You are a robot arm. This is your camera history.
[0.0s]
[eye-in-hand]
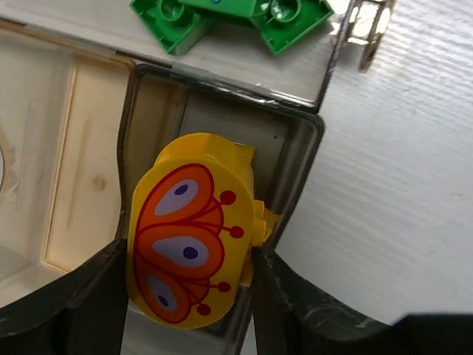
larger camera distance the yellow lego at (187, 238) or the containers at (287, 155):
The containers.
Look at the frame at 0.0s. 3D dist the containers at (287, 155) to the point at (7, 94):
179 mm.
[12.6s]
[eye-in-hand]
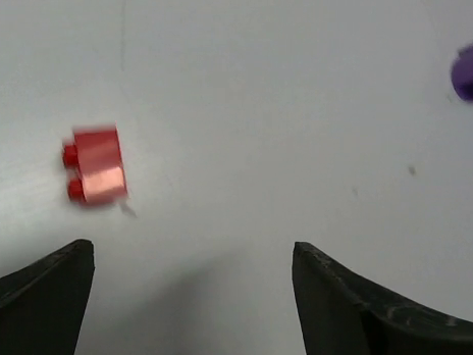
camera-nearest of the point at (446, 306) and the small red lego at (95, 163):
The small red lego at (95, 163).
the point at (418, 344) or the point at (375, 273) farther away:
The point at (375, 273).
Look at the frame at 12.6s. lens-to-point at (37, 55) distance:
195 mm.
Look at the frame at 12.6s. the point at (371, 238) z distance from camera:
272 mm.
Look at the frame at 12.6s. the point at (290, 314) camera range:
238 mm.
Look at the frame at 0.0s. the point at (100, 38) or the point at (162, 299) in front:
The point at (162, 299).
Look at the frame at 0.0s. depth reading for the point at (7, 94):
245 mm.
